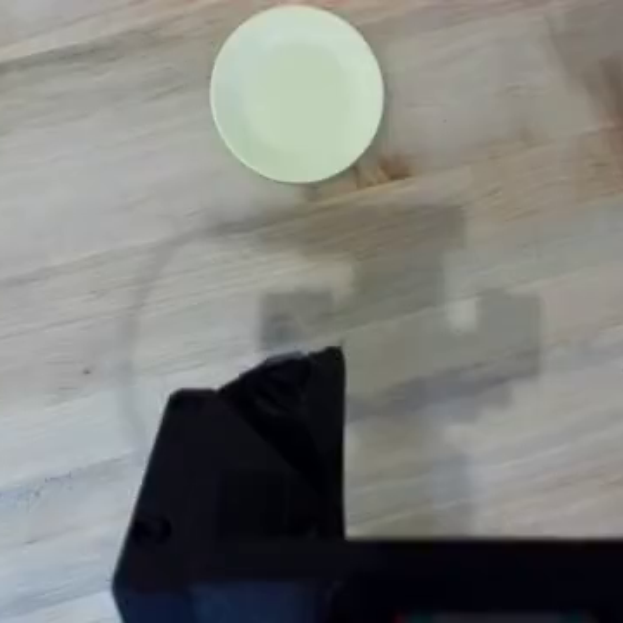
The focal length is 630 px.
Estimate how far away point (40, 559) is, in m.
0.445
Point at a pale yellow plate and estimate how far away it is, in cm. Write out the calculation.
Position in the image: (298, 90)
Edge pixels: (210, 96), (385, 96)
Apparent size = 385 - 210 = 175 px
True size ≈ 11.7 cm
Depth = focal length * true size / apparent size = 630 * 11.7 / 175 = 42.1 cm
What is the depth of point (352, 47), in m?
0.418
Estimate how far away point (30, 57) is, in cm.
41.7
